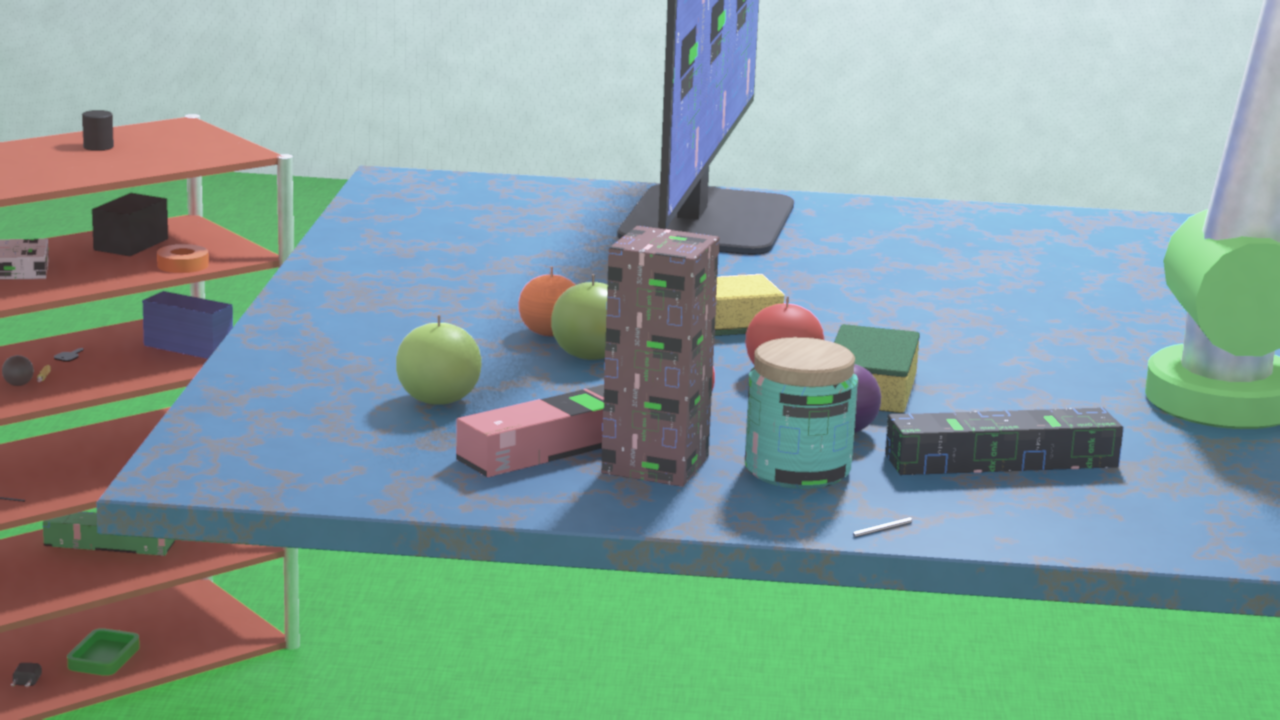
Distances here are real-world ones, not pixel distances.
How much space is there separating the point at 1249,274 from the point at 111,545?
1.757m

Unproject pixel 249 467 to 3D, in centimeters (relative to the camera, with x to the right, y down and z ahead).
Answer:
(-31.6, 8.7, 190.5)

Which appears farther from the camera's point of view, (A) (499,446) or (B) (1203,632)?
(B) (1203,632)

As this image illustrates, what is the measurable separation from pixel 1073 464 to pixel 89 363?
158.7 centimetres

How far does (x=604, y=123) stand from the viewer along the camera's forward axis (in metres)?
5.481

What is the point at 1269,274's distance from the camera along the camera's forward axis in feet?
6.655

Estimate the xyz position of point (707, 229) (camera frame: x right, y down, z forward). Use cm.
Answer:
(7.3, -14.2, 255.4)

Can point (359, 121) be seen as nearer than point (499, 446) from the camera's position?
No

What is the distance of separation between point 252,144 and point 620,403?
1.357m

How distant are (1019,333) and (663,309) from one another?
56.1cm

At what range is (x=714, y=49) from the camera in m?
2.511

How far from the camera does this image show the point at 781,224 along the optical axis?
2586 mm

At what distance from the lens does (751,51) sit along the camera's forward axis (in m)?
2.786

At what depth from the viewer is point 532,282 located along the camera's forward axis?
2.220 m

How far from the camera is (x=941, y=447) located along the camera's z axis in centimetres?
193.6

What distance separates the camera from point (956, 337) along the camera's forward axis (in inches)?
89.53

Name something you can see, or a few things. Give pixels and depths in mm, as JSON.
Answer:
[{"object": "monitor", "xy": [702, 127], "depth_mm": 2484}, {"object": "box", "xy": [659, 354], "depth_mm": 1869}]

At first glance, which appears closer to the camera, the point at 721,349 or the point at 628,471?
the point at 628,471
